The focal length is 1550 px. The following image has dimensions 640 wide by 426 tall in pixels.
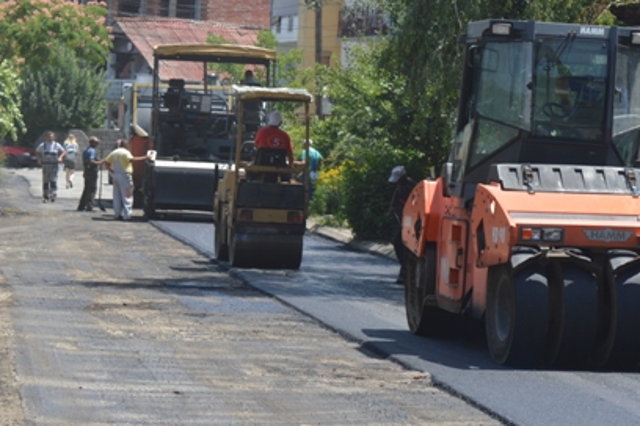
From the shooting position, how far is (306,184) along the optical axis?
849 inches

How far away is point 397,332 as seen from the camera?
15.2m

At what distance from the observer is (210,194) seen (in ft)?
102

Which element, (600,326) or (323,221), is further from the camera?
(323,221)

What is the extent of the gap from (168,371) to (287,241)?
9.53m

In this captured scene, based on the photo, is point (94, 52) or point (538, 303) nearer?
point (538, 303)

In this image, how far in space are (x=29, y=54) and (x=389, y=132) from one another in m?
12.9

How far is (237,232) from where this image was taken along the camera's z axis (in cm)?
2157

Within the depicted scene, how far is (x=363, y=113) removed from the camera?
27.9m

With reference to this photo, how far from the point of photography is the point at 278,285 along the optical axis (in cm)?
1949

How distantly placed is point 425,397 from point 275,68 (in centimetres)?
2652

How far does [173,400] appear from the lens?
1079cm

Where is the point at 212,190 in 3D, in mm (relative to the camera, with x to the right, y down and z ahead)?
(-2155, -456, 31066)

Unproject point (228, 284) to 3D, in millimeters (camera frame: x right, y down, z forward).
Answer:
(-1181, 918, 19937)

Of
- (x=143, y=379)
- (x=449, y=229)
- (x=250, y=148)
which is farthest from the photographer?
(x=250, y=148)

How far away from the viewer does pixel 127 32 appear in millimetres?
67794

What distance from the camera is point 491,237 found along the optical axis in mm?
12626

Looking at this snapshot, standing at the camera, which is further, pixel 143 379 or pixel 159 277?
pixel 159 277

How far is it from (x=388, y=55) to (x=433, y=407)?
1161 cm

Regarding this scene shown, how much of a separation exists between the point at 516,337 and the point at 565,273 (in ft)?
2.13

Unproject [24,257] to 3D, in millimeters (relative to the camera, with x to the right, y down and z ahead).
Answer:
(-4266, 645, 22342)

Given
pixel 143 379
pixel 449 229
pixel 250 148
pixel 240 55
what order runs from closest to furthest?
pixel 143 379, pixel 449 229, pixel 250 148, pixel 240 55

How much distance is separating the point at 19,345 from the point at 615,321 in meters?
5.07
